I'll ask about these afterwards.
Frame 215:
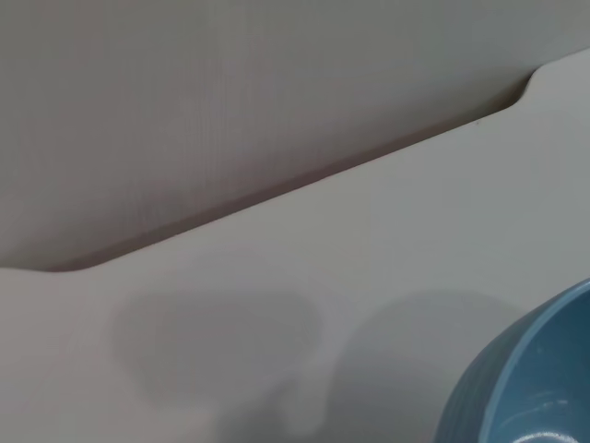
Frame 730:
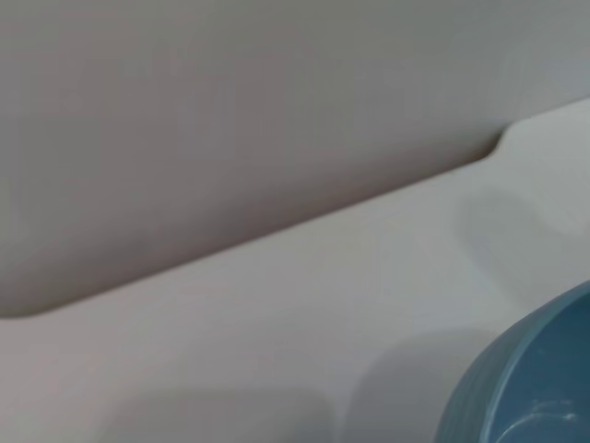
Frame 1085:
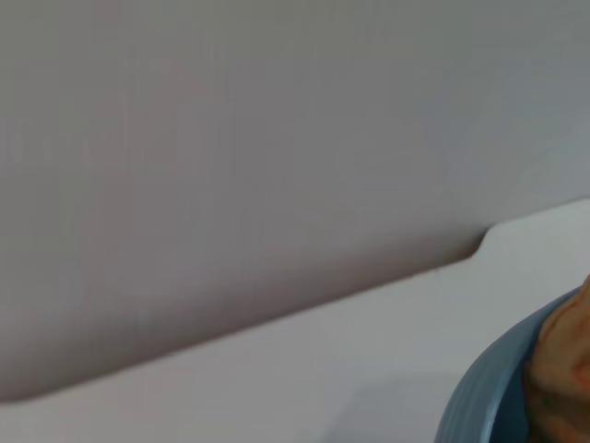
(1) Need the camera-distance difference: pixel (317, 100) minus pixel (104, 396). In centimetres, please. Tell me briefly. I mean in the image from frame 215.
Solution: It's 5.3 cm deeper.
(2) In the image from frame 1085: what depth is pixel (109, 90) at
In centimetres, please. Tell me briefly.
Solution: The depth is 22.7 cm.
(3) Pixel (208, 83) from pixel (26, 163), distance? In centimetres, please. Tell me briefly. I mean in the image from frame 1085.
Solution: Roughly 8.2 cm.
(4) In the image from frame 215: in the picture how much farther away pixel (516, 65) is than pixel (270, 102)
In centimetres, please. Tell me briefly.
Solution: 9.7 cm, approximately.
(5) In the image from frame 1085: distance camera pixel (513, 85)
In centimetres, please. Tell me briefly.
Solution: The depth is 34.2 cm.
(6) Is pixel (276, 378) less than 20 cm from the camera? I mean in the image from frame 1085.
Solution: no
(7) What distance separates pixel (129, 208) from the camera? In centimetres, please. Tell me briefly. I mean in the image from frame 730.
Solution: Around 29.4 cm.
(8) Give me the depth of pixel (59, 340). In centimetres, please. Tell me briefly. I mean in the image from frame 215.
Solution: Around 27.9 cm.
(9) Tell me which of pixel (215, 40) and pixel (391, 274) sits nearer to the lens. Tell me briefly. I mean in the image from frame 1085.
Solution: Pixel (215, 40) is nearer.
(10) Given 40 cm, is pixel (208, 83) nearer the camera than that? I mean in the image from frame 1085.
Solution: yes
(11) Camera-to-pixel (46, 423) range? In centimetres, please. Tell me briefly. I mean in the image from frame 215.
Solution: About 25.7 cm from the camera.
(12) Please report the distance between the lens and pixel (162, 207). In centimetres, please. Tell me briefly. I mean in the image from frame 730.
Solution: Close to 30.5 cm.
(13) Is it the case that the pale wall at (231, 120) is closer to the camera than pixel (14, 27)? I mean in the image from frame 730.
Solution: no
